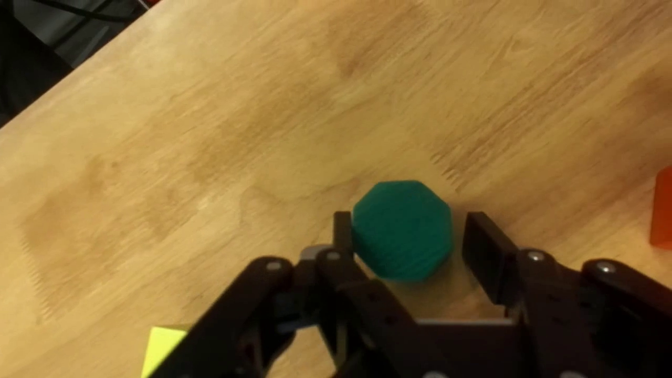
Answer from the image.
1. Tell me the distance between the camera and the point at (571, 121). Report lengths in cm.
18
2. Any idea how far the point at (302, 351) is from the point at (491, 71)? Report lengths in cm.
16
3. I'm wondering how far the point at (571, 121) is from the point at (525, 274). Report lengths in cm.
10
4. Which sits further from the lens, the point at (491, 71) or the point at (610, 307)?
point at (491, 71)
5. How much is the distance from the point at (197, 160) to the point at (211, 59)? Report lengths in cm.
7
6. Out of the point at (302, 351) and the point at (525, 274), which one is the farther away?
point at (302, 351)
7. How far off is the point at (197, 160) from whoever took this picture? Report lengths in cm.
22
